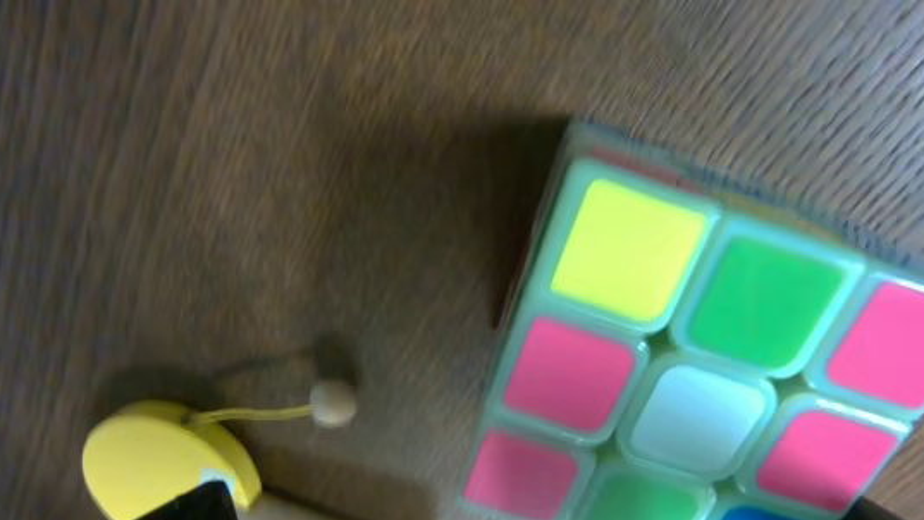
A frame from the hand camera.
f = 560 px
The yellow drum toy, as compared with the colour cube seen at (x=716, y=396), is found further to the left in the image.
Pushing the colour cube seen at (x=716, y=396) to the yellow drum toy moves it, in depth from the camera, farther
